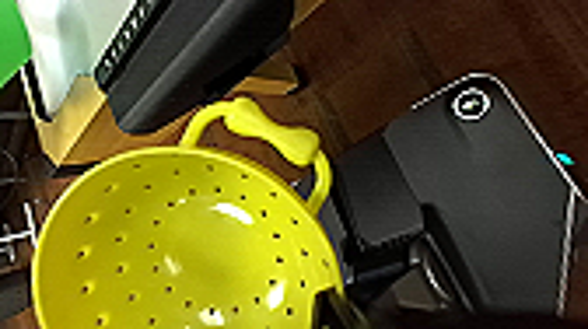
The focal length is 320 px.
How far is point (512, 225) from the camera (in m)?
0.53
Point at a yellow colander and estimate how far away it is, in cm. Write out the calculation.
Pixel: (183, 246)
Endpoints: (54, 213), (316, 213)
Apparent size = 316 - 54 = 262 px
Actual size ≈ 12.2 cm
Distance from the camera = focal length · actual size / apparent size = 320 · 12.2 / 262 = 14.9 cm
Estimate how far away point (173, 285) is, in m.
0.16
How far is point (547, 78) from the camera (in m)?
0.71
